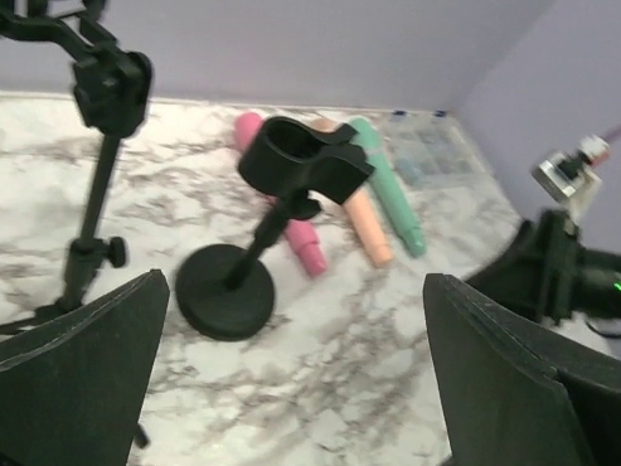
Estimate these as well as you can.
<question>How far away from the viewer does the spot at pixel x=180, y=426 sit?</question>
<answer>17.1 inches</answer>
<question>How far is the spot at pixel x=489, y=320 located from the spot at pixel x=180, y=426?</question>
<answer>15.5 inches</answer>
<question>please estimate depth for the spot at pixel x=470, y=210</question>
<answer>33.0 inches</answer>
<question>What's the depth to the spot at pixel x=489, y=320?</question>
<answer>4.0 inches</answer>
